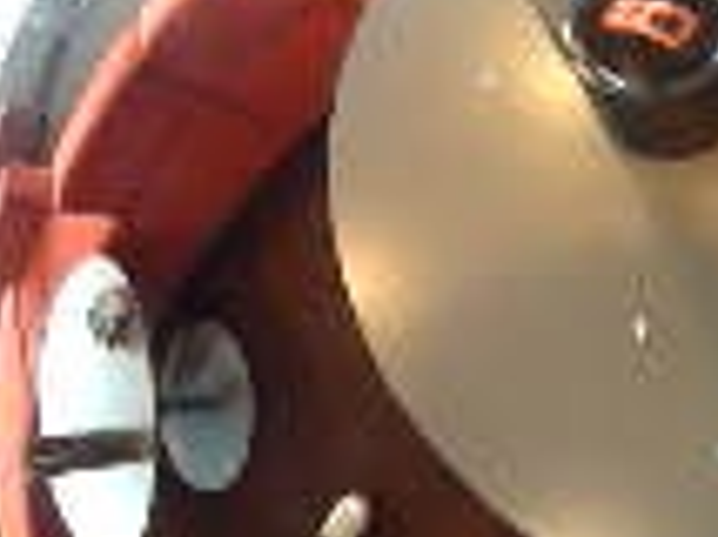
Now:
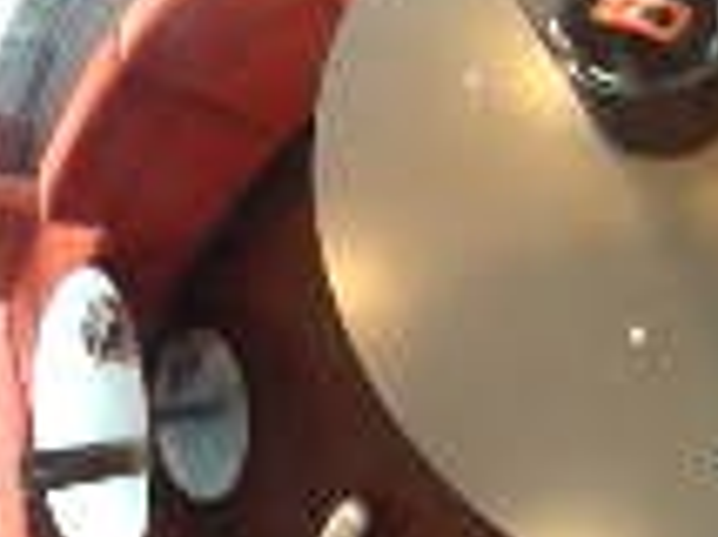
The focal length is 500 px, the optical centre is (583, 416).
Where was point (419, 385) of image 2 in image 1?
[423, 381]
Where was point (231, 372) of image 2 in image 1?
[237, 366]
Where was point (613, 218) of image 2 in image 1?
[620, 218]
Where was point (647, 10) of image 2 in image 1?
[655, 16]
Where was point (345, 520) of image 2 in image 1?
[346, 514]
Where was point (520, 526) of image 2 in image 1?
[527, 519]
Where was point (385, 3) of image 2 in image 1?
[402, 4]
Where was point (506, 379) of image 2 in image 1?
[513, 373]
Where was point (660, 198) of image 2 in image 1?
[666, 198]
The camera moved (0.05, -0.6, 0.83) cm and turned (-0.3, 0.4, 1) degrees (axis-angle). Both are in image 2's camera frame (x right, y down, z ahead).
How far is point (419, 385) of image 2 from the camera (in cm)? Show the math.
Match in image 1: (423, 381)
Lens distortion: small
Without the rotation = (423, 381) rotated by (0.3, -0.4, -1) degrees = (418, 381)
Disparity in y = 381 − 385 = -4 px, too small to triangulate
Estimated depth ≈ 38.5 cm
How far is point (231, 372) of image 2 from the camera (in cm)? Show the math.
Match in image 1: (237, 366)
Lens distortion: too large to triangulate
Estimated depth ≈ 141.4 cm
